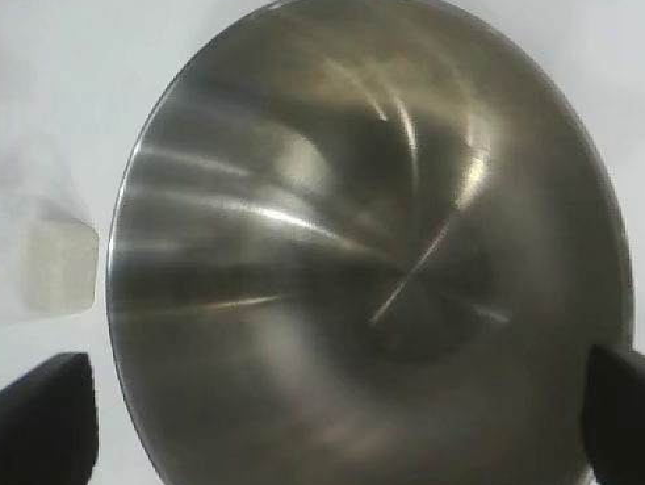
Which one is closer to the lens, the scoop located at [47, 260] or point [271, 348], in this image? Point [271, 348], by the look of it.
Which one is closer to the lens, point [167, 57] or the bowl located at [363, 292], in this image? The bowl located at [363, 292], by the look of it.
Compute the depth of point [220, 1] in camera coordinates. It's about 39.7 centimetres away.
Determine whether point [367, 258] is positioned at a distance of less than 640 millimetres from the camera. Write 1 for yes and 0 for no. 1
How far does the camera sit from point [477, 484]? It's 26.8 centimetres away.
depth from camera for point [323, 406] Maybe 31.9 centimetres.
